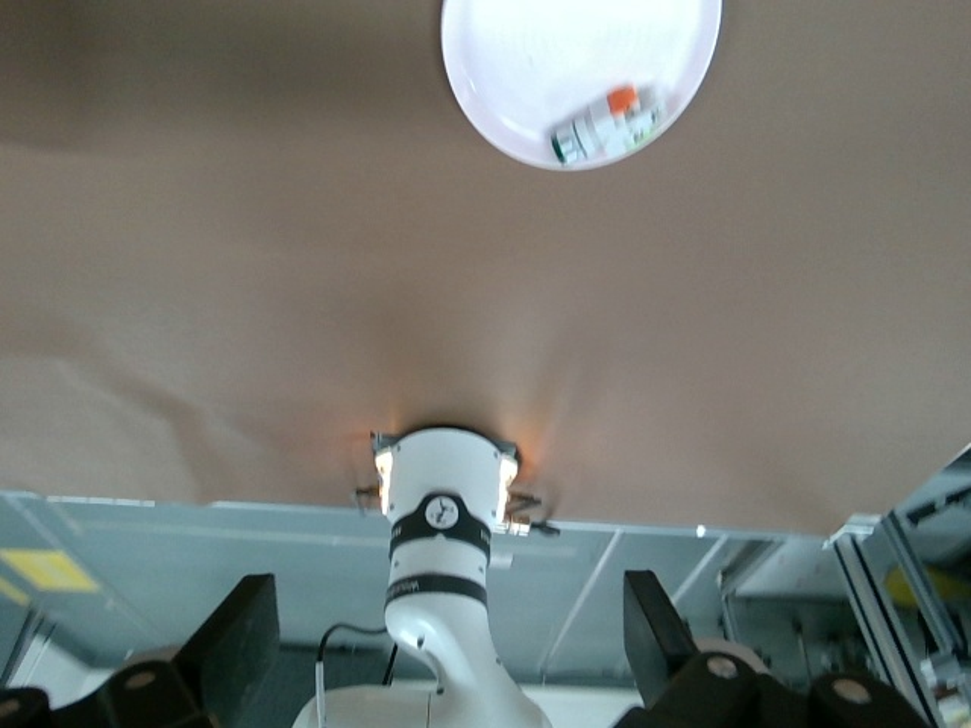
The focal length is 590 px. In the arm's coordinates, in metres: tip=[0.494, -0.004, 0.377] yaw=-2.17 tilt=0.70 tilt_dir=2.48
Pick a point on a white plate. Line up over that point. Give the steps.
White plate: at (527, 61)
Going straight down, the gripper lands at: (491, 73)
Gap right in the picture: about 0.025 m
Gap up in the picture: about 0.007 m
Picture right, in the arm's axes = (cos(yaw), sin(yaw)) = (cos(-2.17), sin(-2.17)) = (-0.564, -0.826)
Picture up, in the arm's axes = (-sin(yaw), cos(yaw)) = (0.826, -0.564)
Move = gap right * picture right + gap up * picture up = 0.025 * (-0.564, -0.826) + 0.007 * (0.826, -0.564) = (-0.008, -0.025) m
Target = tip + move = (0.494, -0.004) + (-0.008, -0.025) = (0.486, -0.029) m
Length of the move = sqrt((-0.008)^2 + (-0.025)^2) = 0.026 m
Already lined up (within 0.02 m)? 0.026 >= 0.02, so no
